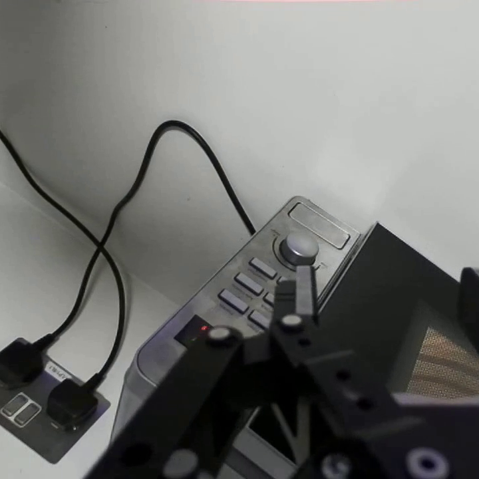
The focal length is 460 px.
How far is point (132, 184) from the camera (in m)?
0.580
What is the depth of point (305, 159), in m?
0.448
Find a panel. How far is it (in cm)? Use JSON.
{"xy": [242, 285], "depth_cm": 34.8}
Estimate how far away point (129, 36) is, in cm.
46.3
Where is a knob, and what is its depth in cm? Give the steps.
Pixel: (300, 247)
Edges: (286, 236), (313, 263)
Span in the image = √((313 - 286)² + (263 - 236)²) = 38 px
Physical span ≈ 3.4 cm
Depth = focal length · physical span / span in the image = 460 · 3.4 / 38 = 41.2 cm
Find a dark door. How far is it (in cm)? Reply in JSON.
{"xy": [406, 333], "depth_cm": 37.1}
